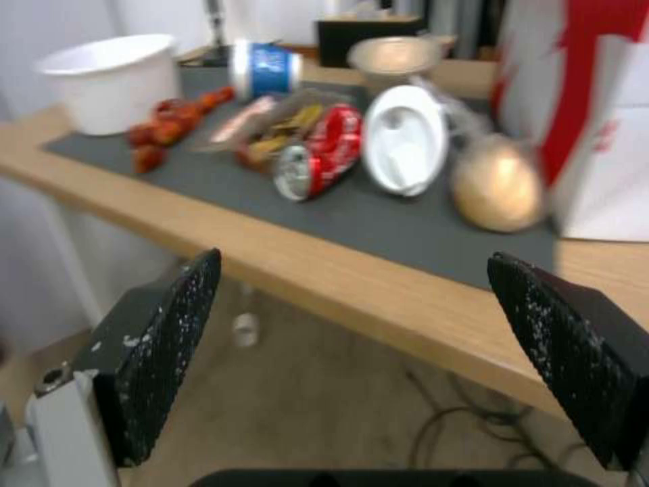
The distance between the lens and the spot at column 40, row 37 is 1.026 metres.
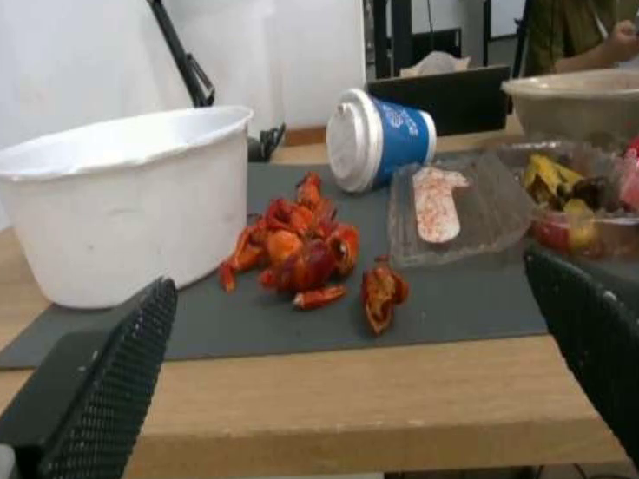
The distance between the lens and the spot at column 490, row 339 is 0.253 metres.
